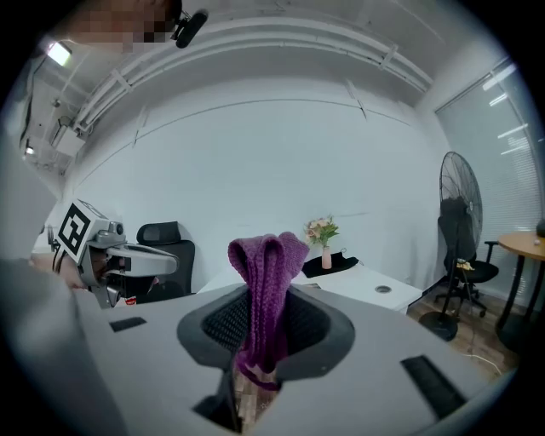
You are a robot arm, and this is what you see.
Find which of the surface at <323, 235> and the surface at <228, 141> lies farther from the camera.
Answer: surface at <228, 141>
What is the depth value of the surface at <220, 143>? [millimetres] Number only.
Answer: 892
Estimate the distance between the camera and the surface at <198, 264>. [millimetres] Number only.
Answer: 849
Camera distance of the surface at <157, 215>? [millimetres] Number only.
Answer: 860
depth of the surface at <168, 164>
[millimetres] Number only.
Answer: 879
